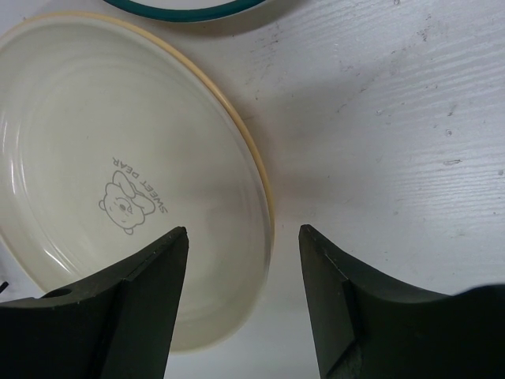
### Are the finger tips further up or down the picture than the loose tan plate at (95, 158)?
The finger tips are further down in the picture.

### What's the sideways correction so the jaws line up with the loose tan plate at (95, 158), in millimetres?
It's 92 mm to the left.

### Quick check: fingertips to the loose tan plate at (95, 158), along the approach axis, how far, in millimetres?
58 mm forward.

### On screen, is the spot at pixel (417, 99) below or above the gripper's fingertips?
In the camera image, the spot at pixel (417, 99) is above the gripper's fingertips.

